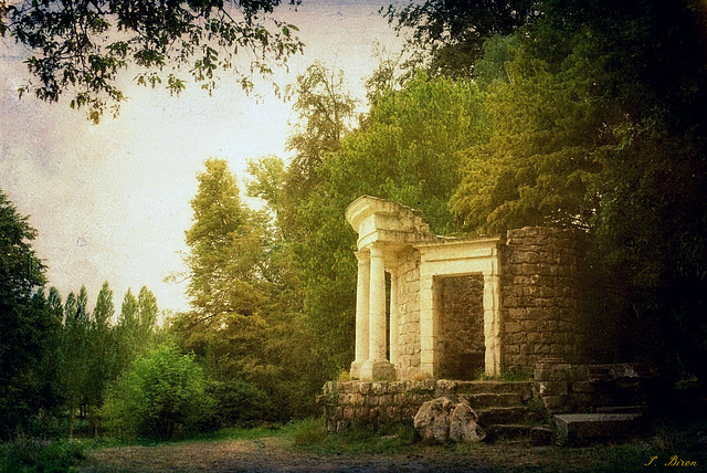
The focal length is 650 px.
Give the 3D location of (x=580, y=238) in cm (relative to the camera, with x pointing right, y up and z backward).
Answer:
(503, -4, -1436)

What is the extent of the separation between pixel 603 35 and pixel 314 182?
61.4 feet

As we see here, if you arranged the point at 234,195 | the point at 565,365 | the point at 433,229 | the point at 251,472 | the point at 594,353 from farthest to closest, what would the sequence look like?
the point at 234,195 → the point at 433,229 → the point at 594,353 → the point at 565,365 → the point at 251,472

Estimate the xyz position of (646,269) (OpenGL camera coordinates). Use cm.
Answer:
(492, -55, -1087)

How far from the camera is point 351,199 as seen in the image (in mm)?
21219

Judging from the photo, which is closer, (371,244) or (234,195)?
(371,244)

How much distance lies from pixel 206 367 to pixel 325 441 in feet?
49.3

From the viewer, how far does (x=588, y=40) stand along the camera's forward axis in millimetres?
14211

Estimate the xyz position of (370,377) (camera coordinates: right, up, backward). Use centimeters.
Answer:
(37, -307, -1413)

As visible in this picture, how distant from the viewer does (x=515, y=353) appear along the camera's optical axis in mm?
13383

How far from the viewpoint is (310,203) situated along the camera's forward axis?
21891 mm

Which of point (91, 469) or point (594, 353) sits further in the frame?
point (594, 353)

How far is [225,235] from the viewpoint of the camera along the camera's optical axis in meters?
30.7

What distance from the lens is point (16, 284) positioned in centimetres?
2239

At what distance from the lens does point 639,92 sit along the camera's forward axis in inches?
383

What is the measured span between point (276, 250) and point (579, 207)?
17.1 m

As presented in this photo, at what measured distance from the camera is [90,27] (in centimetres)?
874

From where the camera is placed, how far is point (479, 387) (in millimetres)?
11977

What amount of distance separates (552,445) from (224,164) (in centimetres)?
2467

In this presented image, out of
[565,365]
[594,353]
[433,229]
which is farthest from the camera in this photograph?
[433,229]

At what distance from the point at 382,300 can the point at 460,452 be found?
6094 mm

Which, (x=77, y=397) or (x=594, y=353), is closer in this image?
(x=594, y=353)

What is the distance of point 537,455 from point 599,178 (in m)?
6.08
